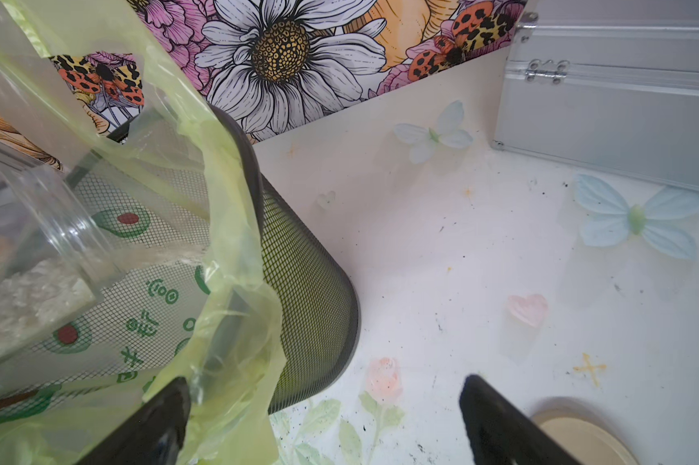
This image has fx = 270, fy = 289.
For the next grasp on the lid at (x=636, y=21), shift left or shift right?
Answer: right
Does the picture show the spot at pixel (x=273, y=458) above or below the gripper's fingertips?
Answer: below
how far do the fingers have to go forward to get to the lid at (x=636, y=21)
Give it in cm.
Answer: 19.1 cm
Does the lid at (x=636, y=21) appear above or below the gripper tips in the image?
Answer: above
